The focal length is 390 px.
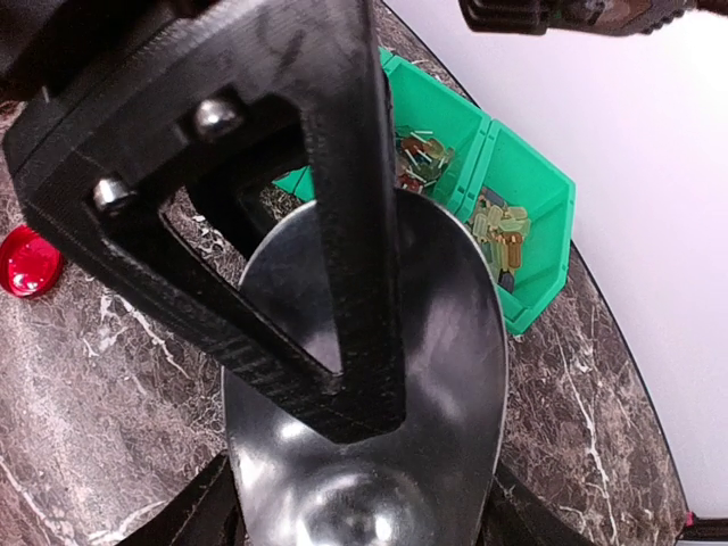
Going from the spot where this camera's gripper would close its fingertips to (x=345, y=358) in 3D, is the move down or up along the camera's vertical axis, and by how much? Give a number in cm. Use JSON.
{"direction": "up", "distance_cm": 3.7}

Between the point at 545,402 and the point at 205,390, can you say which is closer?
the point at 205,390

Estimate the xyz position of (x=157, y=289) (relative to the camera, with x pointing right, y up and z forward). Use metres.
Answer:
(-0.033, -0.003, 0.059)

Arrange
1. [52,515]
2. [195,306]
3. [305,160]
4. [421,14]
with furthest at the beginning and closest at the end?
[421,14] > [52,515] > [305,160] > [195,306]

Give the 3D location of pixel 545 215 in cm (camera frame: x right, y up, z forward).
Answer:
(21.2, 6.4, 39.1)

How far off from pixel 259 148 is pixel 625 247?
1.612ft

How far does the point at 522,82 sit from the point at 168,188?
52.9 centimetres

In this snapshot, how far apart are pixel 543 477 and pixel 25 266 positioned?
51.0 cm

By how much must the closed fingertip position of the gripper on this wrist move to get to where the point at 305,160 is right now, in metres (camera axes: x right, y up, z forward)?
(-0.013, 0.082, 0.008)

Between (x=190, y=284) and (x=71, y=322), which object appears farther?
(x=71, y=322)

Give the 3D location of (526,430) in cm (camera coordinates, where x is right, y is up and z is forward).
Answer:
(17.0, -15.4, 33.6)

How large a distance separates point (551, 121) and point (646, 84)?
14.4 cm

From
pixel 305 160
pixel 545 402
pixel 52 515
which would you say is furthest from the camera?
pixel 545 402

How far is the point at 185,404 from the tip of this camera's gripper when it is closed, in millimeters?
208

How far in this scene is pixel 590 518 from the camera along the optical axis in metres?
0.321

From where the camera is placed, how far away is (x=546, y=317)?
1.293 ft

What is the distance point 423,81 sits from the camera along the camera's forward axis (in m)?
0.359

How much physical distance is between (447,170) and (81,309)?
352mm

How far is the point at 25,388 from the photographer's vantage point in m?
0.214

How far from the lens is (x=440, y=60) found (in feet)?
1.777

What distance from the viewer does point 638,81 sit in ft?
1.051

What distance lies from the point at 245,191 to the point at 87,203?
5.9 cm

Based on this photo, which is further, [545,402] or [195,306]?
[545,402]

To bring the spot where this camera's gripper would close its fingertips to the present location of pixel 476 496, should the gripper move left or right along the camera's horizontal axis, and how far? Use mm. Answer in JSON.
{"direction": "right", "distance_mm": 26}

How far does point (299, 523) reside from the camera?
77 millimetres

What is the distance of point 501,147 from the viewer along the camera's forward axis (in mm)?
379

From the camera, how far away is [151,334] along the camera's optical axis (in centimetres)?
26.6
